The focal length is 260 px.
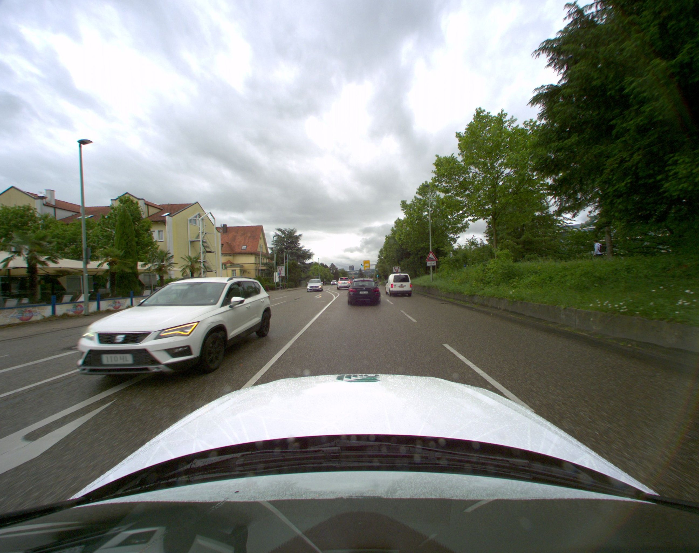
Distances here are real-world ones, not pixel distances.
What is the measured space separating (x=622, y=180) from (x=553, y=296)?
3595mm

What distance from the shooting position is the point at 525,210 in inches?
634

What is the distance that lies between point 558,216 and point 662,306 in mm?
2936

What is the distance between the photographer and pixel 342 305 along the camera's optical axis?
14309 mm

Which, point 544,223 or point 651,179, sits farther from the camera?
point 544,223

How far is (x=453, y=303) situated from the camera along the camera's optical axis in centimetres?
1436

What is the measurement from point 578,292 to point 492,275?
14.3 feet

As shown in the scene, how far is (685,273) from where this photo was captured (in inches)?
225

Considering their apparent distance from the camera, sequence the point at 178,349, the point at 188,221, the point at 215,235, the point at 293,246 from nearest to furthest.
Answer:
the point at 178,349 < the point at 188,221 < the point at 215,235 < the point at 293,246

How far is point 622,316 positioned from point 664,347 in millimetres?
899

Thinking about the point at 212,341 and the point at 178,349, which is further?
the point at 212,341

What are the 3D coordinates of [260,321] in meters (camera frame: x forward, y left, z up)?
(6.64, 2.38, -1.16)

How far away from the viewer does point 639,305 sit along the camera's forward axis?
219 inches

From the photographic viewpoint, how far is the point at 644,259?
7225 mm

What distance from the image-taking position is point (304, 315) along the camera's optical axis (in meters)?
10.9

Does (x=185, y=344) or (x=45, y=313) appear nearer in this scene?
(x=185, y=344)

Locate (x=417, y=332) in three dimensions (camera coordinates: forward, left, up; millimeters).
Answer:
(7121, -1713, -1536)

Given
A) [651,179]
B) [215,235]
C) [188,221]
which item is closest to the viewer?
[651,179]

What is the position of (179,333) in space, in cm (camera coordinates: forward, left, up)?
(394, 263, -87)

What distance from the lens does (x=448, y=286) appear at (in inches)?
651

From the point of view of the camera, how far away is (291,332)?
735 centimetres

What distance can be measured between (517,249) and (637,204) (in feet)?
86.1

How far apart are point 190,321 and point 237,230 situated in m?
73.2
